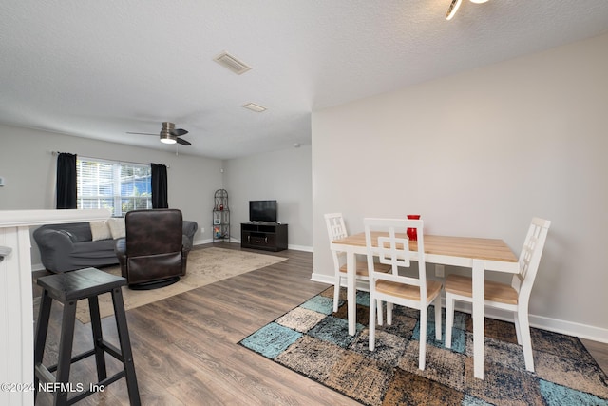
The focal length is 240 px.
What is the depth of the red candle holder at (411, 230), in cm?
224.3
